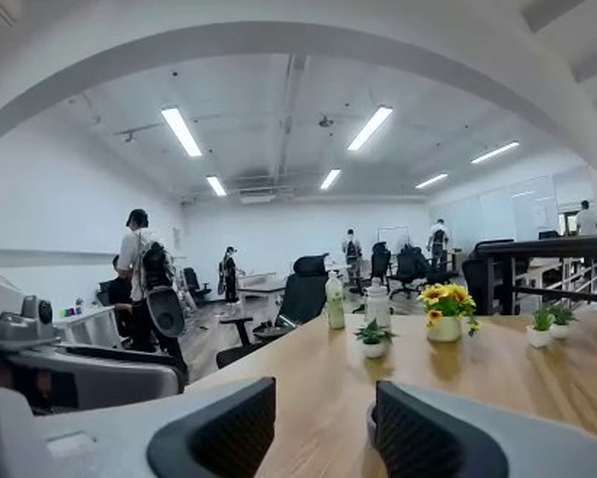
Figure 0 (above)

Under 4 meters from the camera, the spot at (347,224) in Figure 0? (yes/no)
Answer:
No.
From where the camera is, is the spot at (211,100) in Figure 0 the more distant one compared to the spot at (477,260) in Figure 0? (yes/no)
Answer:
Yes.
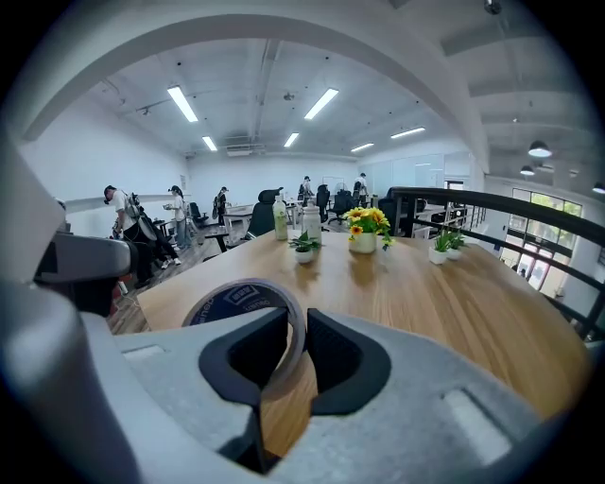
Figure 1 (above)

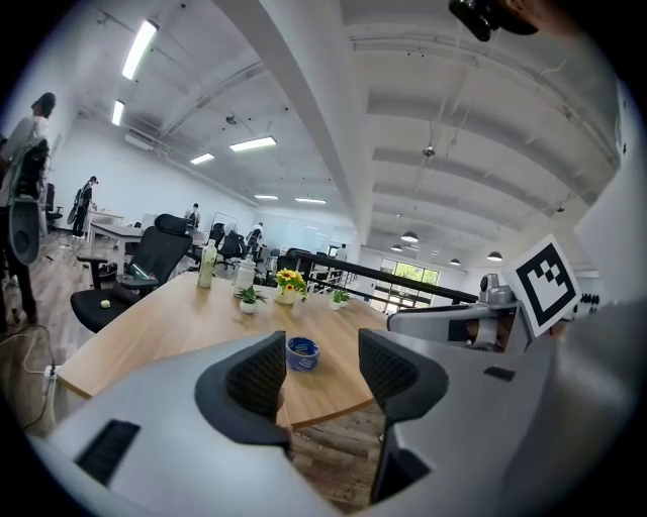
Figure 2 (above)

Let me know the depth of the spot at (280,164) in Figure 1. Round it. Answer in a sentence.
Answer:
The spot at (280,164) in Figure 1 lies at roughly 5.3 meters from the camera.
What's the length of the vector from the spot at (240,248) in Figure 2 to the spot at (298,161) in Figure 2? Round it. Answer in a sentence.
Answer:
distance from the spot at (240,248) in Figure 2 to the spot at (298,161) in Figure 2 is roughly 3.0 meters
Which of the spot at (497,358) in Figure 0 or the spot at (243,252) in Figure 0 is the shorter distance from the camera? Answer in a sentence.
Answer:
In the comparison between the spot at (497,358) in Figure 0 and the spot at (243,252) in Figure 0, the closer to the camera is the spot at (497,358) in Figure 0.
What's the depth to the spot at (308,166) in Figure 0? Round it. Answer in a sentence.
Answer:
The spot at (308,166) in Figure 0 has a depth from the camera of 5.8 meters.
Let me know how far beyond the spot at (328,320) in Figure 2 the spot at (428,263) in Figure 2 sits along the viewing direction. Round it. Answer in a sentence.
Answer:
Depth-wise, the spot at (428,263) in Figure 2 exceeds the spot at (328,320) in Figure 2 by 5.0 meters.
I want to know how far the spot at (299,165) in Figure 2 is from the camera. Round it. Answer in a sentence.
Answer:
Looking through the camera, the spot at (299,165) in Figure 2 is about 4.1 meters away.
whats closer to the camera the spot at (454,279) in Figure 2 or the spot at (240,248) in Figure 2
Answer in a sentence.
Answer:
Comparing the spot at (454,279) in Figure 2 with the spot at (240,248) in Figure 2, the nearer to the camera is the spot at (240,248) in Figure 2.
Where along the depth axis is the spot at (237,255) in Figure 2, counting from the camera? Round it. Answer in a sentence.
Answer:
The spot at (237,255) in Figure 2 appears at a camera distance of 3.9 meters.
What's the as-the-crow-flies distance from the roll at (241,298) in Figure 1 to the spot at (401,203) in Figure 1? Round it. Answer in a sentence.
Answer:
From the roll at (241,298) in Figure 1 to the spot at (401,203) in Figure 1 it is 1.3 meters.
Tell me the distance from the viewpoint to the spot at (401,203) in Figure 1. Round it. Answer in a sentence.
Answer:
The distance between the lens and the spot at (401,203) in Figure 1 is 1.0 meters.
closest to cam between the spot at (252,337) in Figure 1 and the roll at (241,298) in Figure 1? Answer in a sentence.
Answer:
Checking the spot at (252,337) in Figure 1 against the roll at (241,298) in Figure 1, the one with less depth is the spot at (252,337) in Figure 1.
